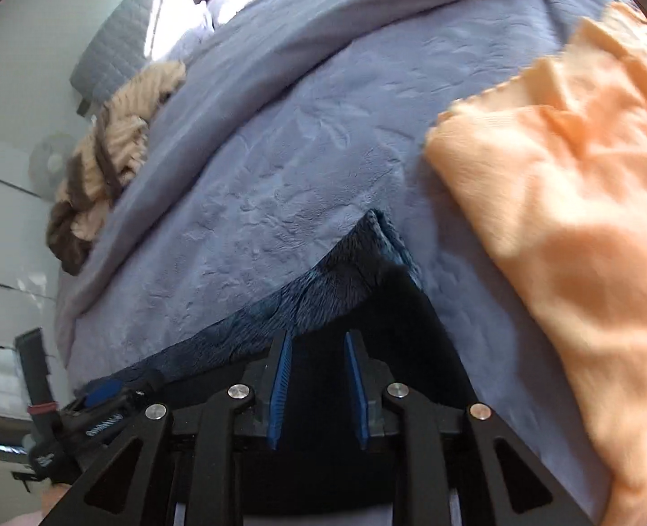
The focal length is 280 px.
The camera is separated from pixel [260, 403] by 7.3 cm.
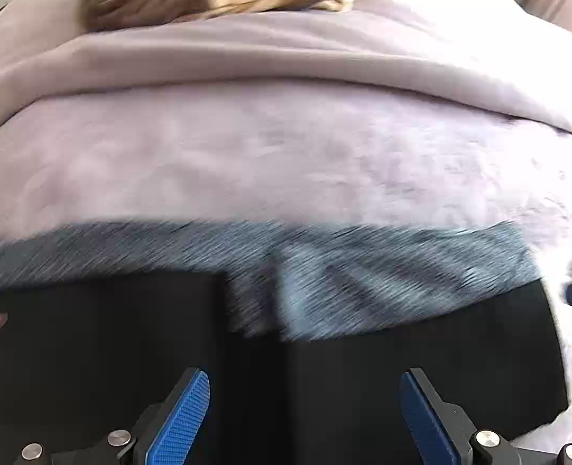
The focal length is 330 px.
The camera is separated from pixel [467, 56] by 35.8 cm.
